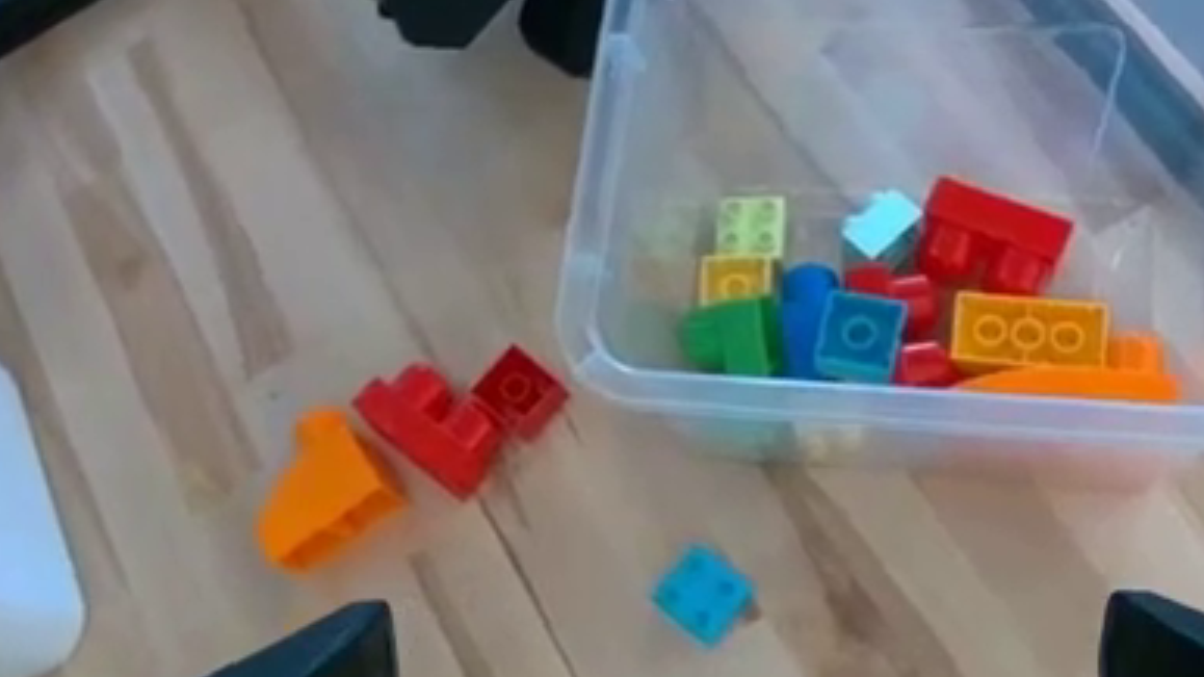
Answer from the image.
Input: If you faced the camera, which of your ears, right or left, would be farther from the orange block at [322, 488]?
Output: left
Input: If a level laser beam moves upward across the image from its bottom, which of the small blue block at [700, 594] or the orange block at [322, 488] does it cross first?
Output: the small blue block
